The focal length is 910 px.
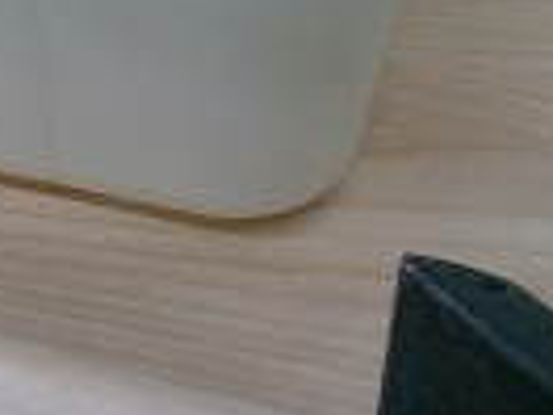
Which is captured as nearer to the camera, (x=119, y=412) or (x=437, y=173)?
(x=119, y=412)

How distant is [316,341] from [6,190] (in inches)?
2.93

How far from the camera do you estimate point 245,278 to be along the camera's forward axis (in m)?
0.177

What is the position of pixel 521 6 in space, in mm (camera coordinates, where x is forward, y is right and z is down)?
(261, 60, -51)

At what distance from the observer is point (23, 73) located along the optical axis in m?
0.167

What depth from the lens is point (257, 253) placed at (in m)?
0.183

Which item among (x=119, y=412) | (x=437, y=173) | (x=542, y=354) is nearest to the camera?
(x=542, y=354)

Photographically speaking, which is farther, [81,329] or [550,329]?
[81,329]

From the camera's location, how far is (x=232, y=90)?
0.162m

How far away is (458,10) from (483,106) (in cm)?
4.4

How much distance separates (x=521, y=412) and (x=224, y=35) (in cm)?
9.2

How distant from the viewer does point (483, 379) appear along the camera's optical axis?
83 mm

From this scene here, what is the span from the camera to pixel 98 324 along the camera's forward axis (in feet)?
0.543

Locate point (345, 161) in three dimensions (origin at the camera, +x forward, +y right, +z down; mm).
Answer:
(187, 12, -9)

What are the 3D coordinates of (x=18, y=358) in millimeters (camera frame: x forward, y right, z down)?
(157, -46, 27)

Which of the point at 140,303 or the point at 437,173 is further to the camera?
the point at 437,173

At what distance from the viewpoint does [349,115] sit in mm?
176

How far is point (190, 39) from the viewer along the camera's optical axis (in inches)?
6.12

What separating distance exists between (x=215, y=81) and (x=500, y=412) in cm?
9.3

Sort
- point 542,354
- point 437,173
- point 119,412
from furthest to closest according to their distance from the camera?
point 437,173 > point 119,412 > point 542,354

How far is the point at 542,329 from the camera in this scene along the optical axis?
0.279ft

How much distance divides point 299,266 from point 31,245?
5.3 centimetres
